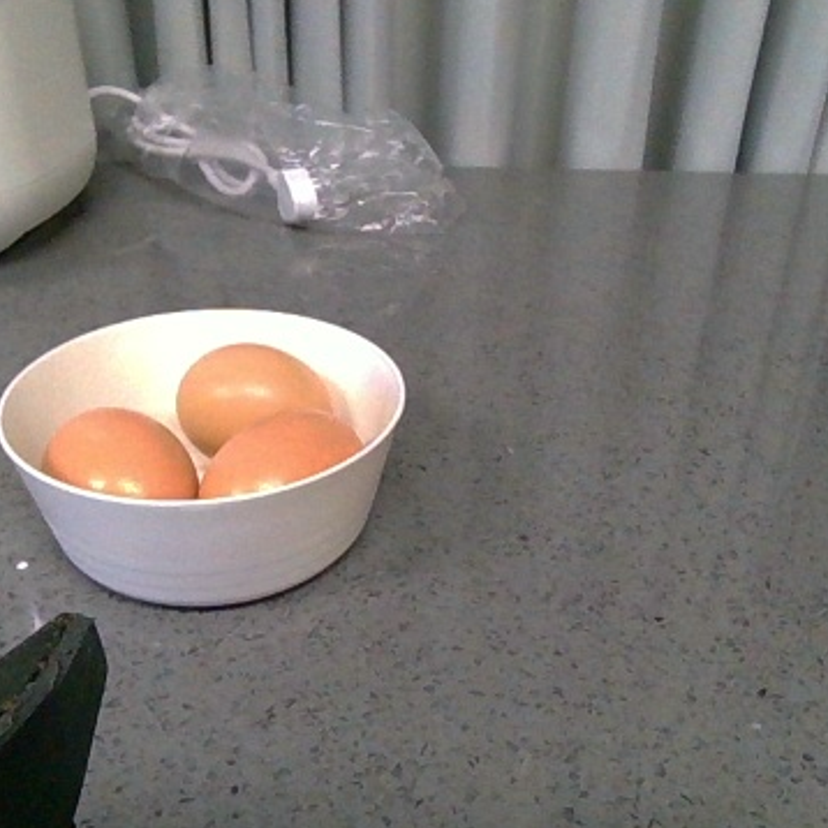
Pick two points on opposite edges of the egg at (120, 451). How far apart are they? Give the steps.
Real span ≈ 4.1 cm
Opposite edges: (50, 440), (192, 463)
Apparent span = sqrt((192 - 50)^2 + (463 - 440)^2) = 144 px
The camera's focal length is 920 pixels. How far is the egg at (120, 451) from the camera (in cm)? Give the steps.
Depth = focal length * real span / apparent span = 920 * 4.1 / 144 = 26.2 cm
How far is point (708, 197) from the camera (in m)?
0.617
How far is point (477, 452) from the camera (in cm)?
33.6
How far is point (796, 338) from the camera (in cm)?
42.6
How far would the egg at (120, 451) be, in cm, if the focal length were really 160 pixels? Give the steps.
Depth = focal length * real span / apparent span = 160 * 4.1 / 144 = 4.6 cm
